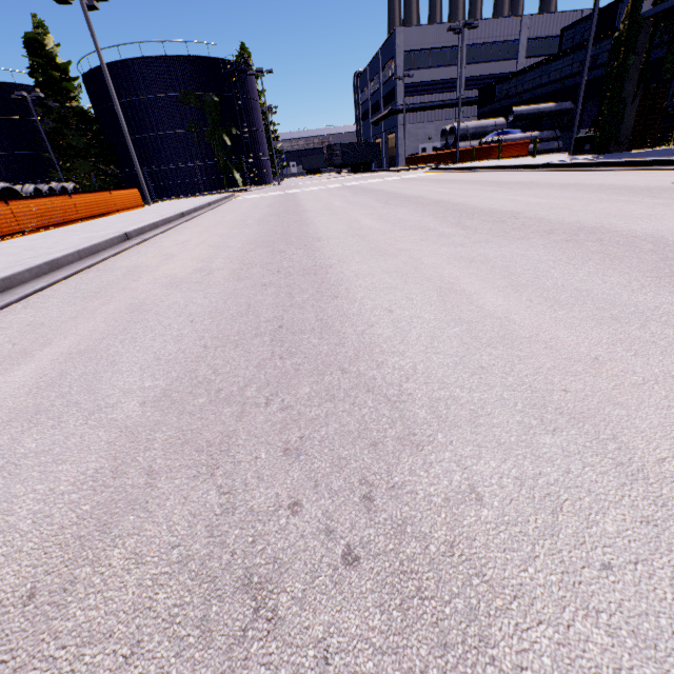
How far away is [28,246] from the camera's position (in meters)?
7.85

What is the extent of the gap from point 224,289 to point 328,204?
8.86 meters

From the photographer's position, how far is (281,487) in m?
1.36

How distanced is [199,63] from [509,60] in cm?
3811

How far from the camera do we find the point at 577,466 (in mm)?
1298

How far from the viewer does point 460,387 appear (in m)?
1.81

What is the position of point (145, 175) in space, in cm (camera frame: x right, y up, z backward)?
(-1939, 1640, -3419)

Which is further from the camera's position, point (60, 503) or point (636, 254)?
point (636, 254)

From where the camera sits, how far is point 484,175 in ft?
53.5

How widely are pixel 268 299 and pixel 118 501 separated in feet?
7.63

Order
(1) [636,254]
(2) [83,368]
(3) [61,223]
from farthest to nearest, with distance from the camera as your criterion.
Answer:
(3) [61,223] → (1) [636,254] → (2) [83,368]

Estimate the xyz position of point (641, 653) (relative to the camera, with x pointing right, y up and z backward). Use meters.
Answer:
(0.74, -0.76, -0.81)

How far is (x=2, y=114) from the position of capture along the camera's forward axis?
34.0 metres

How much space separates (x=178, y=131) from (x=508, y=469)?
43083mm

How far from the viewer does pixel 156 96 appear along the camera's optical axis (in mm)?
33031

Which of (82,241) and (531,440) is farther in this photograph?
(82,241)

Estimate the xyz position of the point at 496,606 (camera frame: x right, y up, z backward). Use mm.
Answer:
(440, -742, -929)

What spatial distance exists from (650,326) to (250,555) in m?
2.63

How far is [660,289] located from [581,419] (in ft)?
6.48

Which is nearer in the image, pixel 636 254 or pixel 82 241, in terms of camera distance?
pixel 636 254

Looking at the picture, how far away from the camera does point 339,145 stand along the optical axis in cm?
4172

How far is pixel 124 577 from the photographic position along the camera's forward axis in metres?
1.11

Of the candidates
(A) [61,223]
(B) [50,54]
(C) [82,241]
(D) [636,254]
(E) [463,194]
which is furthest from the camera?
(B) [50,54]
